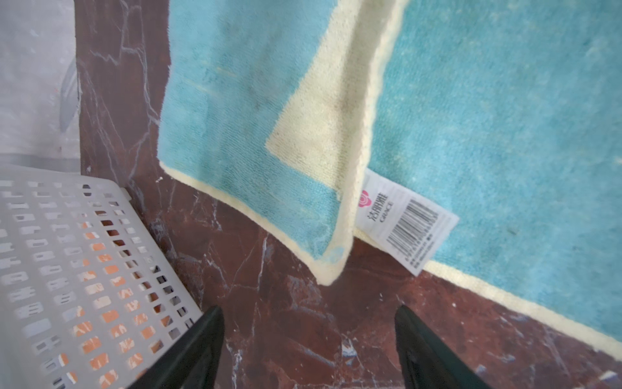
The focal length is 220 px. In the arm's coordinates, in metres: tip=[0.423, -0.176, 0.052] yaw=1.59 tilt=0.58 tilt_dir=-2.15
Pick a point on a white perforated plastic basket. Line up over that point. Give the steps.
White perforated plastic basket: at (98, 305)
Going straight down, the gripper lands at: (338, 279)
Offset right in the picture ~ -0.139 m
Offset up in the picture ~ -0.023 m
Picture right, in the arm's axes = (cos(yaw), sin(yaw)) = (cos(1.59), sin(1.59)) = (-0.019, 1.000)
Picture up, in the arm's axes = (-sin(yaw), cos(yaw)) = (-1.000, -0.019)
Move = offset right * picture right + offset up * picture up = -0.139 * (-0.019, 1.000) + (-0.023) * (-1.000, -0.019) = (0.026, -0.139) m
Goal = tip + move = (0.423, -0.176) + (0.026, -0.139) = (0.449, -0.315) m
Length of the move = sqrt(0.026**2 + (-0.139)**2) = 0.141 m
Lined up before moving (within 0.02 m)? 0.141 >= 0.02, so no
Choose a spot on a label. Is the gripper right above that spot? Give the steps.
Label: at (409, 224)
Going straight down, the gripper lands at: (338, 279)
Offset right in the picture ~ 0.035 m
Offset up in the picture ~ 0.033 m
Picture right, in the arm's axes = (cos(yaw), sin(yaw)) = (cos(1.59), sin(1.59)) = (-0.019, 1.000)
Picture up, in the arm's axes = (-sin(yaw), cos(yaw)) = (-1.000, -0.019)
Move = offset right * picture right + offset up * picture up = 0.035 * (-0.019, 1.000) + 0.033 * (-1.000, -0.019) = (-0.034, 0.034) m
Goal = tip + move = (0.423, -0.176) + (-0.034, 0.034) = (0.389, -0.142) m
Length of the move = sqrt((-0.034)**2 + 0.034**2) = 0.048 m
Lined up (within 0.02 m)? 0.048 >= 0.02, so no
